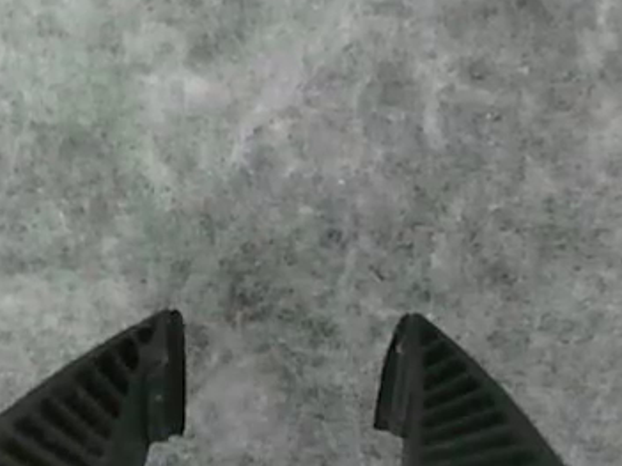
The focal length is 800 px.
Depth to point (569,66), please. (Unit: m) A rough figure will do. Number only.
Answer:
0.15
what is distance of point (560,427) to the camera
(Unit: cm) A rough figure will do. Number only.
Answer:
16
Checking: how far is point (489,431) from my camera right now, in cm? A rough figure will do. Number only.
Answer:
11
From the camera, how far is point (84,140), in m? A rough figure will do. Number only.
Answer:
0.13
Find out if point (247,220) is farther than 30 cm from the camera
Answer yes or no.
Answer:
no
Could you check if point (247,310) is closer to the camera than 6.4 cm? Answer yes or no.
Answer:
no
